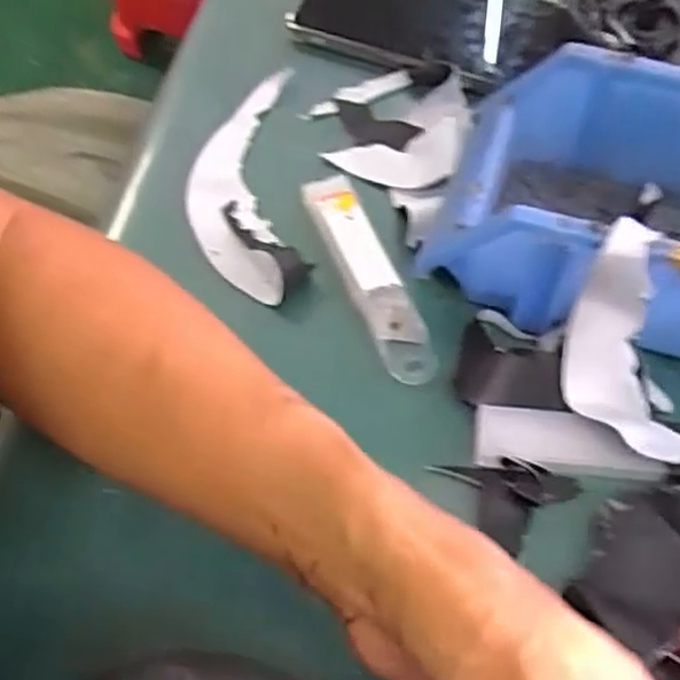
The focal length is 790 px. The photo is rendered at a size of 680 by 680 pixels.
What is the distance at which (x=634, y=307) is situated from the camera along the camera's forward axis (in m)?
0.340

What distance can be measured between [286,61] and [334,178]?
109mm

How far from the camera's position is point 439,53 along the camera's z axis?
19.02 inches

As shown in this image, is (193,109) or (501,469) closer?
(501,469)

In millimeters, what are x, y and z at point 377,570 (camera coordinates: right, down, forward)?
(11, 67, 229)

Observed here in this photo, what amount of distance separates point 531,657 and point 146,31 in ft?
5.661

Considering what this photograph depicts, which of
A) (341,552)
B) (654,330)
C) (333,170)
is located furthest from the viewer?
(333,170)

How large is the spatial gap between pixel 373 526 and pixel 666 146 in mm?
283

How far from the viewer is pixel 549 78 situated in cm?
40.0

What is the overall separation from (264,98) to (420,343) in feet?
0.634

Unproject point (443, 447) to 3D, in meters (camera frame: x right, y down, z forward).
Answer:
(0.046, 0.048, 0.353)

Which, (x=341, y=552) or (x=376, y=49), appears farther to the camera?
(x=376, y=49)

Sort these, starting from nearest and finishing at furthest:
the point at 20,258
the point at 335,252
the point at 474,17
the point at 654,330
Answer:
1. the point at 20,258
2. the point at 654,330
3. the point at 335,252
4. the point at 474,17

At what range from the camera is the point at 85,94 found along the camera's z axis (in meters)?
1.050

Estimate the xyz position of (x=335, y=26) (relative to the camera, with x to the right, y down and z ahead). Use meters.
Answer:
(-0.003, -0.195, 0.504)

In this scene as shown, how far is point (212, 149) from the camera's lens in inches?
18.02

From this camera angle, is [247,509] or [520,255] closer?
[247,509]

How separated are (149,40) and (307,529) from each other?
1.674 m

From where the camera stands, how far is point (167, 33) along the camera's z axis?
5.485 ft

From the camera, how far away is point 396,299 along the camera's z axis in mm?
386

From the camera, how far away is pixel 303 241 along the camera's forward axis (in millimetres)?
406

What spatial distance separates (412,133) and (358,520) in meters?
0.282

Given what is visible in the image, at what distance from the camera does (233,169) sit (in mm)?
447
